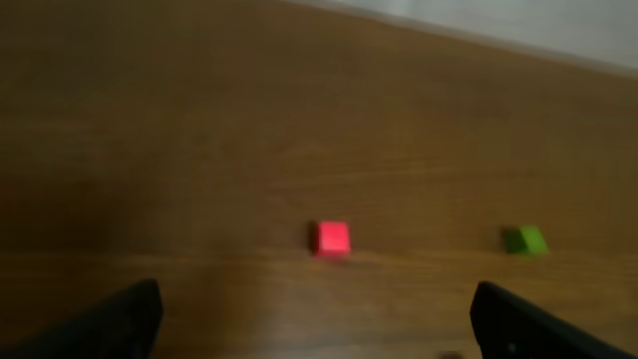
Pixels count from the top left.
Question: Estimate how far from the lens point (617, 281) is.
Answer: Maybe 0.381 metres.

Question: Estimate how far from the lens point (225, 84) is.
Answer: Maybe 0.377 metres.

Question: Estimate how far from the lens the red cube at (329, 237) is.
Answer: Maybe 0.291 metres.

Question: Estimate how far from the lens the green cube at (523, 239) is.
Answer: Maybe 0.350 metres.

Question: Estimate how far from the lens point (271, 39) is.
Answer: Maybe 0.436 metres.

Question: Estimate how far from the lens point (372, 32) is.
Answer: Maybe 0.503 metres.

